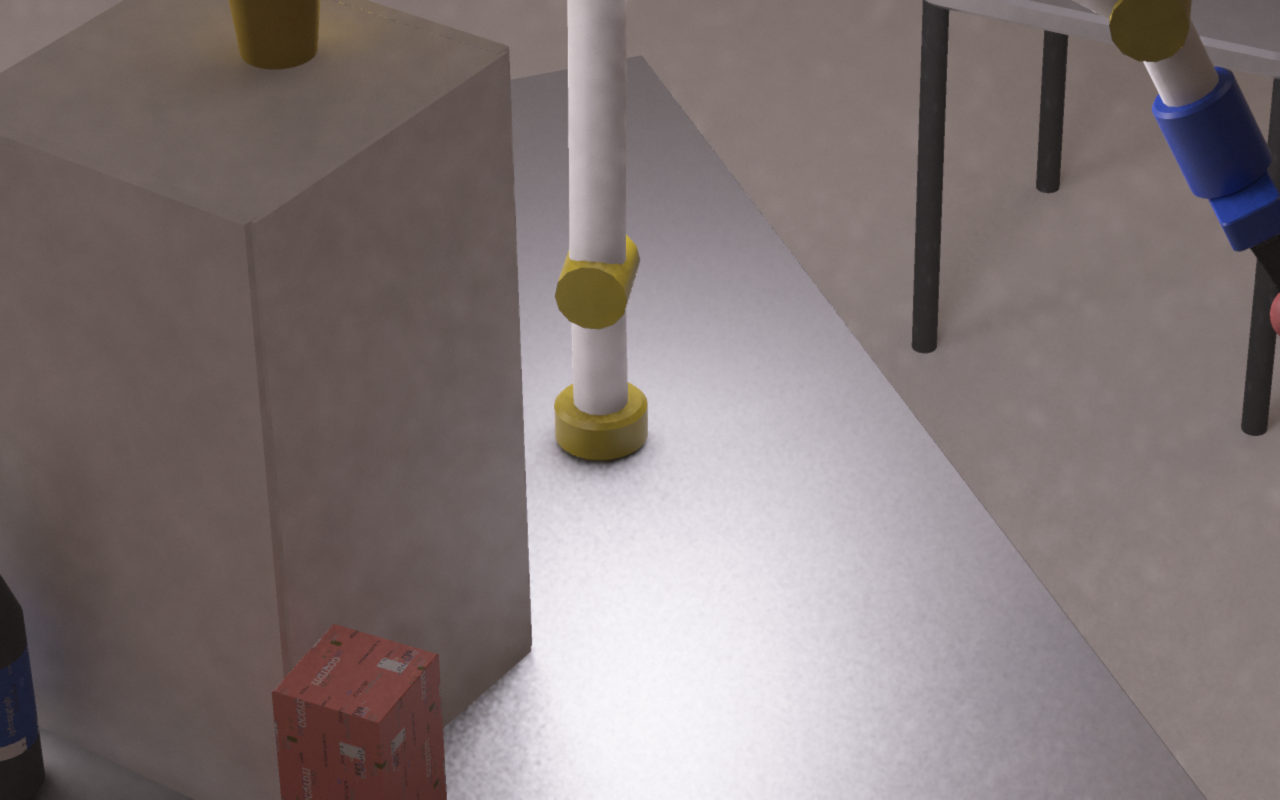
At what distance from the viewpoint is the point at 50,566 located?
244.4cm

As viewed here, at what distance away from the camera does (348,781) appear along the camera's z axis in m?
2.264

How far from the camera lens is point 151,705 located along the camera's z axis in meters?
2.453

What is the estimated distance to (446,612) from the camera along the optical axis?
2.490 m

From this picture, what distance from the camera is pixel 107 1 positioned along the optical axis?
475.5 cm

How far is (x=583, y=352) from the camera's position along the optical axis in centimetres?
276.4

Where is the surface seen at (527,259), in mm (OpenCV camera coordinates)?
(-94, -117, 3046)

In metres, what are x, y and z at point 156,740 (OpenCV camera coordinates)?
(-0.326, 0.230, 2.469)

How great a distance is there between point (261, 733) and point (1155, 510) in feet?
5.240

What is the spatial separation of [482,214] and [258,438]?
230mm

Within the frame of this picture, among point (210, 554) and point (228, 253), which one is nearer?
point (228, 253)

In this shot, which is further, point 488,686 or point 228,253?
point 488,686

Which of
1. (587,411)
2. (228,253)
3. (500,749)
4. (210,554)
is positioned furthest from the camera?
(587,411)

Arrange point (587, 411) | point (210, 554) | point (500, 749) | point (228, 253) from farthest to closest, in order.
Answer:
point (587, 411) > point (500, 749) > point (210, 554) > point (228, 253)

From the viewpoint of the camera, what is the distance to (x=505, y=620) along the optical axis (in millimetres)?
2561

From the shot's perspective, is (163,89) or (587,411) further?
(587,411)

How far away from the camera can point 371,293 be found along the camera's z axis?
7.519 ft

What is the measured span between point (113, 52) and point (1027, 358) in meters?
1.855

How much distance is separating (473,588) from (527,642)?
0.103 m

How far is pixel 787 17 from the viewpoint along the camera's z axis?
469.1cm

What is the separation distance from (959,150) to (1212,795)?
120.9 cm

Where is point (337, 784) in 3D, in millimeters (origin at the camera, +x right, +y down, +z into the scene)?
(-188, 238, 2270)

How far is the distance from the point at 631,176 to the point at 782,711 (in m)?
0.743
